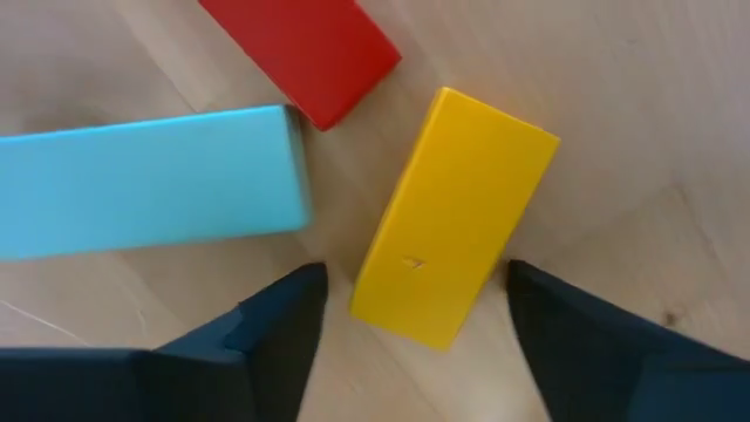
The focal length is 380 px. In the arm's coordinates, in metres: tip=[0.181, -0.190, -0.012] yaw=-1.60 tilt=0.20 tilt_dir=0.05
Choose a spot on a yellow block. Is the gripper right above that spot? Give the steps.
Yellow block: at (456, 217)
Going straight down, the gripper lands at: (413, 280)
Gap right in the image ≈ 0.009 m
Gap up in the image ≈ 0.020 m
Image right, in the arm's axes = (cos(yaw), sin(yaw)) = (cos(-1.60), sin(-1.60)) = (-0.029, -1.000)
Image up, in the arm's axes = (-sin(yaw), cos(yaw)) = (1.000, -0.029)
Move = gap right · image right + gap up · image up = 0.009 · (-0.029, -1.000) + 0.020 · (1.000, -0.029) = (0.020, -0.010) m
Goal = tip + move = (0.181, -0.190) + (0.020, -0.010) = (0.201, -0.200) m
Length of the move = √(0.020² + (-0.010)²) = 0.022 m
Lined up (within 0.02 m)? 0.022 ≥ 0.02, so no
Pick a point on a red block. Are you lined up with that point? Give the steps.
Red block: at (304, 47)
Going straight down, the gripper lands at: (413, 280)
Gap right in the image ≈ -0.027 m
Gap up in the image ≈ 0.060 m
Image right, in the arm's axes = (cos(yaw), sin(yaw)) = (cos(-1.60), sin(-1.60)) = (-0.029, -1.000)
Image up, in the arm's axes = (-sin(yaw), cos(yaw)) = (1.000, -0.029)
Move = gap right · image right + gap up · image up = -0.027 · (-0.029, -1.000) + 0.060 · (1.000, -0.029) = (0.061, 0.025) m
Goal = tip + move = (0.181, -0.190) + (0.061, 0.025) = (0.242, -0.165) m
Length of the move = √(0.061² + 0.025²) = 0.066 m
Lined up (within 0.02 m)? 0.066 ≥ 0.02, so no
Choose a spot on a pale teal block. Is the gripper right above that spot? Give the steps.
Pale teal block: at (140, 182)
Going straight down, the gripper lands at: (413, 280)
Gap right in the image ≈ -0.070 m
Gap up in the image ≈ 0.029 m
Image right, in the arm's axes = (cos(yaw), sin(yaw)) = (cos(-1.60), sin(-1.60)) = (-0.029, -1.000)
Image up, in the arm's axes = (-sin(yaw), cos(yaw)) = (1.000, -0.029)
Move = gap right · image right + gap up · image up = -0.070 · (-0.029, -1.000) + 0.029 · (1.000, -0.029) = (0.031, 0.069) m
Goal = tip + move = (0.181, -0.190) + (0.031, 0.069) = (0.212, -0.121) m
Length of the move = √(0.031² + 0.069²) = 0.076 m
Lined up (within 0.02 m)? 0.076 ≥ 0.02, so no
